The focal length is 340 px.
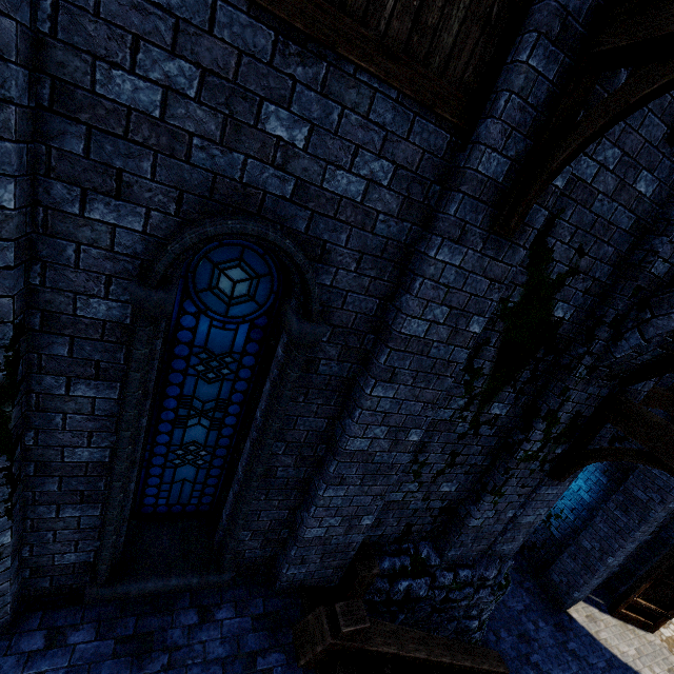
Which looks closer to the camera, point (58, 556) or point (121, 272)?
point (121, 272)

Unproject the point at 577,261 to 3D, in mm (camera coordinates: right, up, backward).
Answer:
(2793, 874, -3912)

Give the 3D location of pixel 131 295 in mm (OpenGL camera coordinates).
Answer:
(-1432, 289, -2344)

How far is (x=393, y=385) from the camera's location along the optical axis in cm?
353

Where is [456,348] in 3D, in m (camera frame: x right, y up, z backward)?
(1.26, -0.12, -3.55)

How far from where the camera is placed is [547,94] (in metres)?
2.60

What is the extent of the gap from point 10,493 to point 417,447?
4.23 m

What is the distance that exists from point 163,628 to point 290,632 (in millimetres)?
1529

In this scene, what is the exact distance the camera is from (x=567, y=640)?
8945 millimetres

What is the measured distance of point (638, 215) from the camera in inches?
152

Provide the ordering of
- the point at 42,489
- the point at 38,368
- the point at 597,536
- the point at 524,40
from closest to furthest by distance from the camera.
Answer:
the point at 524,40, the point at 38,368, the point at 42,489, the point at 597,536

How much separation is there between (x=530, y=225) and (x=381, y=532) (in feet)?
15.7

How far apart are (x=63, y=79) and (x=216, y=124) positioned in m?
0.84

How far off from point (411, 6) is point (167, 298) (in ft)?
8.63

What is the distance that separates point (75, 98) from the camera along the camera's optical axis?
6.64 feet

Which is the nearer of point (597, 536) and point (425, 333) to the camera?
point (425, 333)

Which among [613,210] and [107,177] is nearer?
[107,177]

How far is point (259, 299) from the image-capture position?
342 cm

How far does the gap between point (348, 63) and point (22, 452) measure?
13.3 ft

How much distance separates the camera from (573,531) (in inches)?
390

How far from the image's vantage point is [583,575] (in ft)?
30.3

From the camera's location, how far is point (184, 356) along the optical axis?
346 cm

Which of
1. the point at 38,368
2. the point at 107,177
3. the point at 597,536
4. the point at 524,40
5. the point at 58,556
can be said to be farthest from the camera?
the point at 597,536
